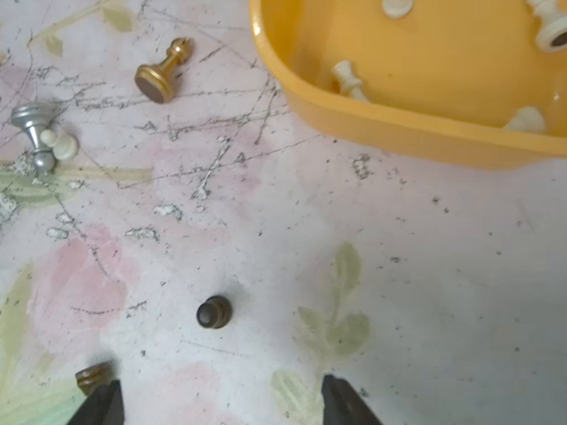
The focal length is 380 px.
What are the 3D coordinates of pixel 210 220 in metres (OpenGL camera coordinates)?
(-0.043, -0.004, -0.212)

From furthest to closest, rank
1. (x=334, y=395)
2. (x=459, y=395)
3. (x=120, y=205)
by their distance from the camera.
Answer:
(x=120, y=205)
(x=459, y=395)
(x=334, y=395)

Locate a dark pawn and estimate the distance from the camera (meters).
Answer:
(213, 312), 0.180 meters

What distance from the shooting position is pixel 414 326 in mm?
201

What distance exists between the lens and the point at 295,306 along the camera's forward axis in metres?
0.204

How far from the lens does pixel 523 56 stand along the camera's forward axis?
215 millimetres

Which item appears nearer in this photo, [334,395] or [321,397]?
[334,395]

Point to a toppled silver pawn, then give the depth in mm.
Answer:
[30, 130], 210 mm

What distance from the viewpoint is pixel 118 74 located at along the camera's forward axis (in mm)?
230

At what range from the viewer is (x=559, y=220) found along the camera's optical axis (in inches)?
8.09

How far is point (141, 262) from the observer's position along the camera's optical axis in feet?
0.691

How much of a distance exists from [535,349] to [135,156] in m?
0.221

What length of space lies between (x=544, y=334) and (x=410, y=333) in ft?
0.182

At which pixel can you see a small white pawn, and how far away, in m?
(60, 143), 0.215 m

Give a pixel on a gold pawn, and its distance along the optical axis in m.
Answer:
(164, 71), 0.213 m

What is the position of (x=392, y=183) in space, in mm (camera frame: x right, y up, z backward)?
(54, 15, -212)

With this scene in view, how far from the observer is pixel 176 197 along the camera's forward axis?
0.708ft

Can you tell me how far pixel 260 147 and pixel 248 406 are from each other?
128 mm

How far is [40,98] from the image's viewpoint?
0.757ft

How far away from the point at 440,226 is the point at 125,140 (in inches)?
7.15

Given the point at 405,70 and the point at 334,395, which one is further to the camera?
the point at 405,70
